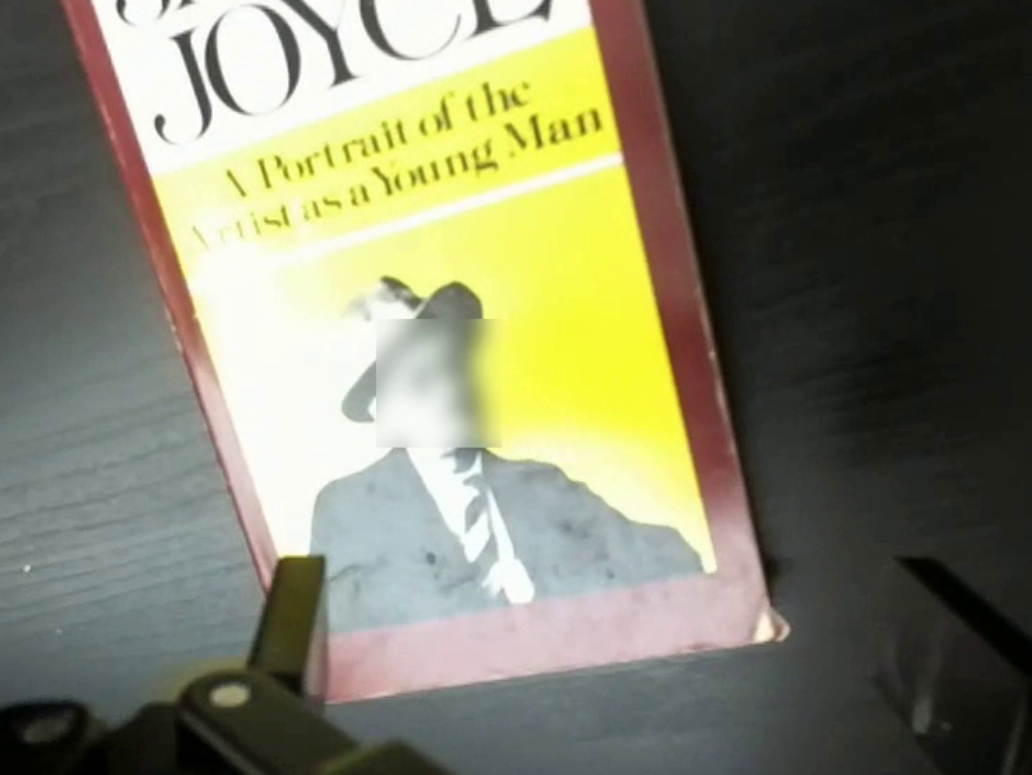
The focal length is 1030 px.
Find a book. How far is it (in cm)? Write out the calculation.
Pixel: (393, 139)
Opposite edges: (188, 364), (692, 248)
Size in the image = sqrt((692 - 188)^2 + (364 - 248)^2) = 517 px
True size: about 11.1 cm
Depth = focal length * true size / size in the image = 1030 * 11.1 / 517 = 22.1 cm
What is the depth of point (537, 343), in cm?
20.8
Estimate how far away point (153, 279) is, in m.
0.23
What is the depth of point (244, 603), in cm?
24.9
